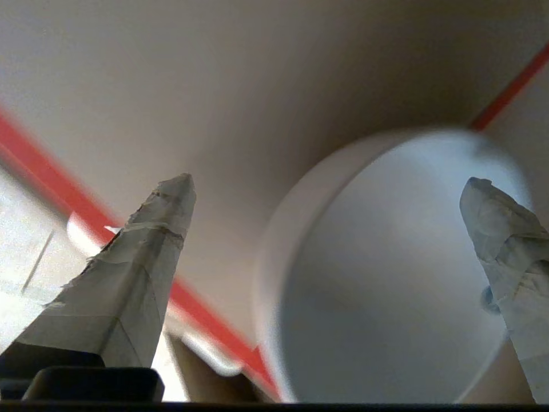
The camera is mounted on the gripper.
Measured from the camera, the spot at pixel [171, 115] is 0.136 m away.
Of the spot at pixel [155, 63] and the spot at pixel [267, 181], the more distant from the viewpoint is the spot at pixel [267, 181].
From the dish located at [389, 274] to the spot at pixel [171, 115] it is 0.113 m.
Comparing the spot at pixel [497, 51] with the spot at pixel [314, 133], the nearer to the camera is the spot at pixel [314, 133].
In camera coordinates, the dish located at [389, 274] has a depth of 0.166 m.
